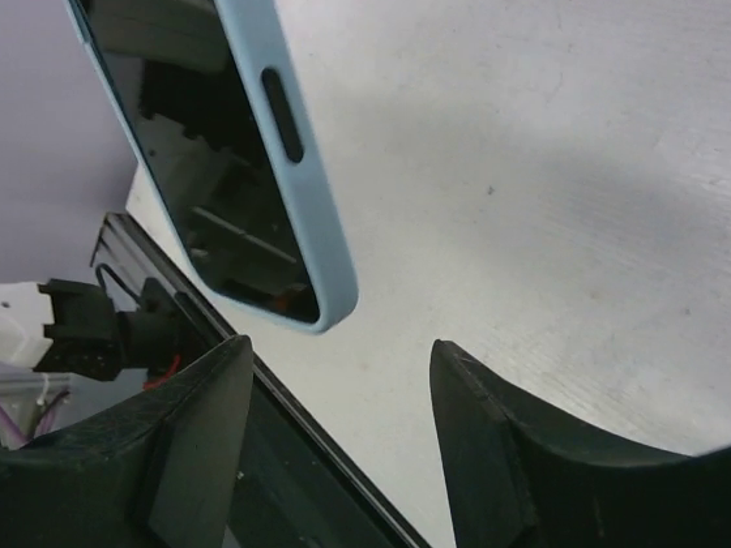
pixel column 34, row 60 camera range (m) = 0.622
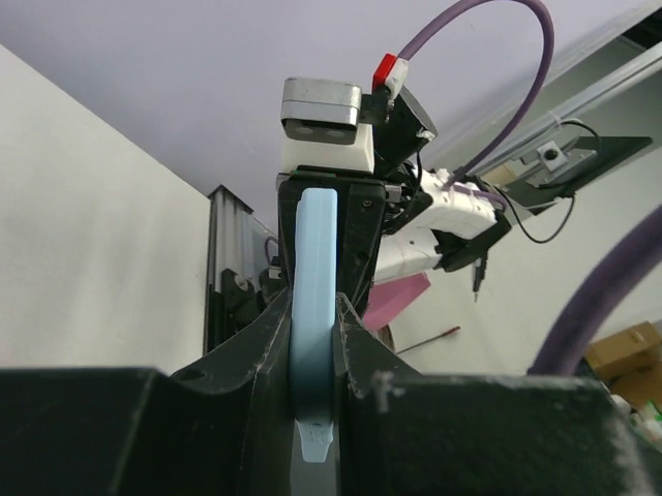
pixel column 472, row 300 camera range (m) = 2.465
